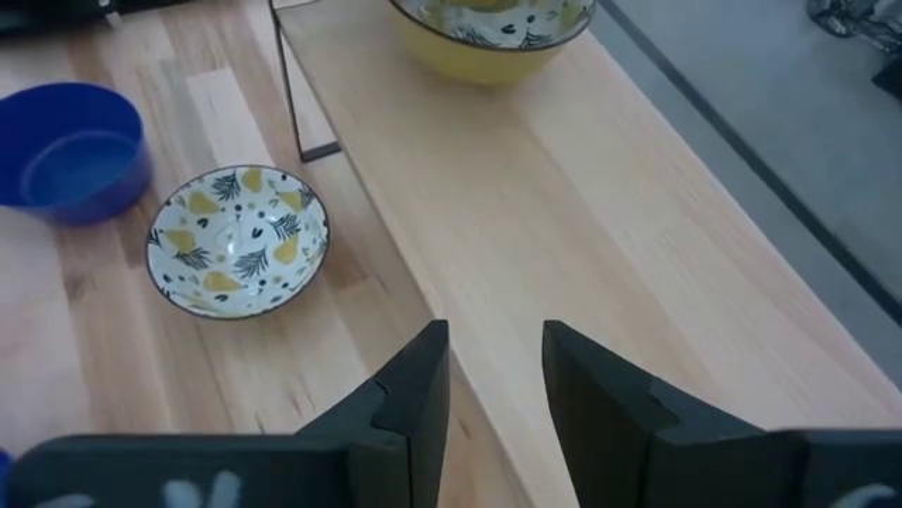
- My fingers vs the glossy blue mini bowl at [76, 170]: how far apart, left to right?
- left 32.5 cm
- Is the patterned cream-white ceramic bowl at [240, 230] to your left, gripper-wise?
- yes
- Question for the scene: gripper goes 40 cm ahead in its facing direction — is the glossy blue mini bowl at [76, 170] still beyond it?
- no
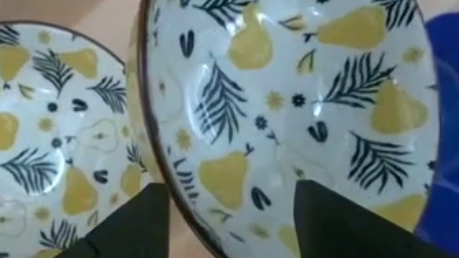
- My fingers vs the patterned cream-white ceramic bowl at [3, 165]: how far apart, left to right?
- left 11.2 cm
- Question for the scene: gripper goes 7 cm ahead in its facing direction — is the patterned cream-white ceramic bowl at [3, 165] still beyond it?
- yes
